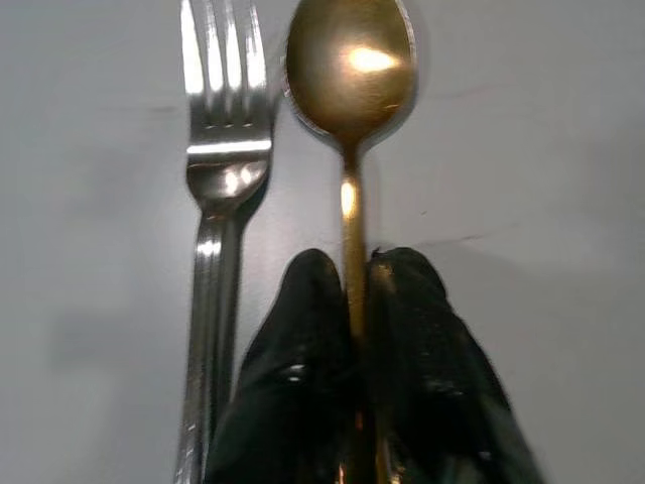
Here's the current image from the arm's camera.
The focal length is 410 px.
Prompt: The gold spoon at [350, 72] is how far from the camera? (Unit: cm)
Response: Its depth is about 11.1 cm.

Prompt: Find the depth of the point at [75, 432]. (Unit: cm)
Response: About 10.5 cm.

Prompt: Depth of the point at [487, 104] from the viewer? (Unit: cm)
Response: Depth: 11.2 cm.

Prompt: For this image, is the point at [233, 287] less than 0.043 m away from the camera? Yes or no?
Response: no

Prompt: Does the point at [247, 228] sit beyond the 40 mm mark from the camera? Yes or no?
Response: yes

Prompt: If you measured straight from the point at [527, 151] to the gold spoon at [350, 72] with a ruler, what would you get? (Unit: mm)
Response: Best guess: 52 mm.

